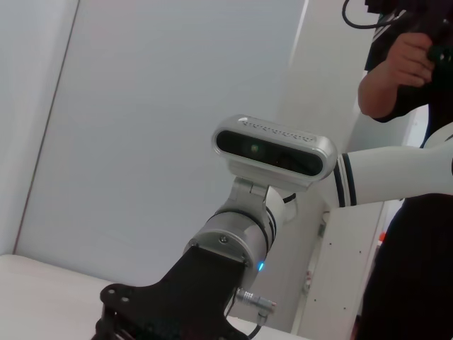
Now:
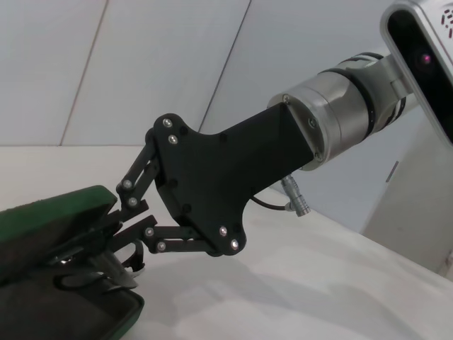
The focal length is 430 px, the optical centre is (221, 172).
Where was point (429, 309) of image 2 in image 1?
out of view
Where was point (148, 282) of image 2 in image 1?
out of view
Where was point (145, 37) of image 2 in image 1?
out of view
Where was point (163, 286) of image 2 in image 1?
out of view
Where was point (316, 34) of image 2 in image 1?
[138, 109]
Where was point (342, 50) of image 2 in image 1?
[169, 123]
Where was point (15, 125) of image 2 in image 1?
out of view
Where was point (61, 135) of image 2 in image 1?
out of view
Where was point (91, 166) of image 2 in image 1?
out of view
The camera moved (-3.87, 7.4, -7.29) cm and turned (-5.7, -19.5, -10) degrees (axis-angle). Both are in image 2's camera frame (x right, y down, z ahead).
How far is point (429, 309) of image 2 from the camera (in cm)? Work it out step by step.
Same point in image 1: out of view, so can't triangulate
Depth ≈ 58.2 cm
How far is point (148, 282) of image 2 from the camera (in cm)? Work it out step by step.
Same point in image 1: out of view, so can't triangulate
Depth ≈ 36.8 cm
